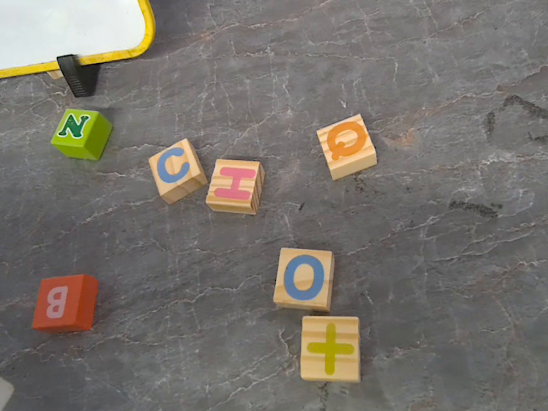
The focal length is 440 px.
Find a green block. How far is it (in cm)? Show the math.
Pixel: (84, 129)
Edges: (59, 124), (106, 143)
Apparent size = √((106 − 59)² + (143 − 124)²) = 51 px
Real size ≈ 3.5 cm
Depth = focal length × real size / apparent size = 440 × 3.5 / 51 = 30.2 cm
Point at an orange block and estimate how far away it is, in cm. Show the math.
Pixel: (67, 294)
Edges: (37, 299), (94, 308)
Apparent size = √((94 − 37)² + (308 − 299)²) = 58 px
Real size ≈ 3.6 cm
Depth = focal length × real size / apparent size = 440 × 3.6 / 58 = 27.3 cm
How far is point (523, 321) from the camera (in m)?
0.228
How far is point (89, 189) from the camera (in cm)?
31.7
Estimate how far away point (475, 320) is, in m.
0.233
